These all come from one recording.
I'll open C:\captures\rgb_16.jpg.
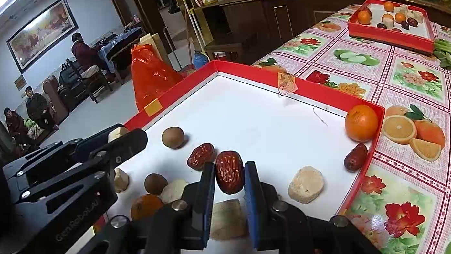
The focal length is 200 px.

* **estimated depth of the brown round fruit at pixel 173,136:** 21.4 cm.
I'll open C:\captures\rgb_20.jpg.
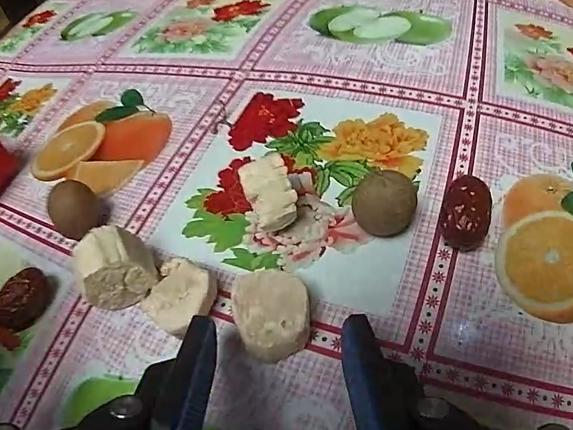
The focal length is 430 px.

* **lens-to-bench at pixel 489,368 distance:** 11.4 cm.
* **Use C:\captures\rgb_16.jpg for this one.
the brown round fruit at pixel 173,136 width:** 2.7 cm.
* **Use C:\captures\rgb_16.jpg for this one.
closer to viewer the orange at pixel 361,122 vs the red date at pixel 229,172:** The red date.
